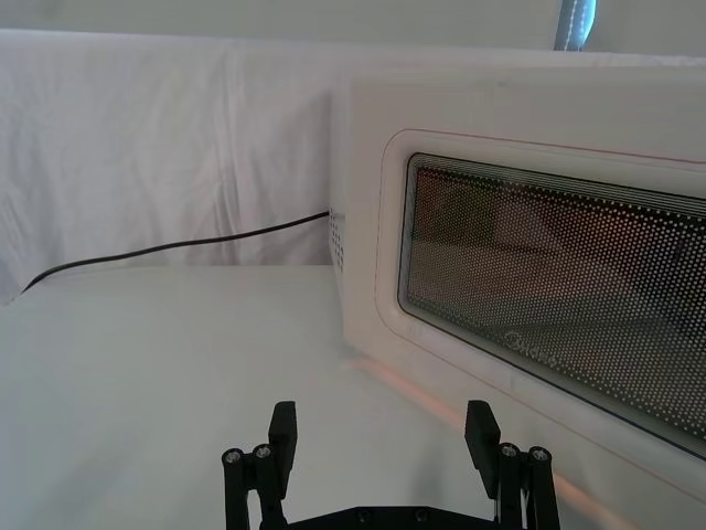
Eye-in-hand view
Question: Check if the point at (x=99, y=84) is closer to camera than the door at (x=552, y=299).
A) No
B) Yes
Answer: A

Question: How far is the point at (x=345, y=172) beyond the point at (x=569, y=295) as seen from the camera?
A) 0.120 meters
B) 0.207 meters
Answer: A

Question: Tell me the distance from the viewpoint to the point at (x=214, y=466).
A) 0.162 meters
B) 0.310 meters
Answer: B

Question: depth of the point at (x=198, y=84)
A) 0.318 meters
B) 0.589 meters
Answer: B

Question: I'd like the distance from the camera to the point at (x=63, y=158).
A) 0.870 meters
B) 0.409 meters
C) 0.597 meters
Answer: C

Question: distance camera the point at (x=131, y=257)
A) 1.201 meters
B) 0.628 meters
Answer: B

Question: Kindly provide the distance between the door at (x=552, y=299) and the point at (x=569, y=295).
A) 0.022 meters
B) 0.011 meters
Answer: B

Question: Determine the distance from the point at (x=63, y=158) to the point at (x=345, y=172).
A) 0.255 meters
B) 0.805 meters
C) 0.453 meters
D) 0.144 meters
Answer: C

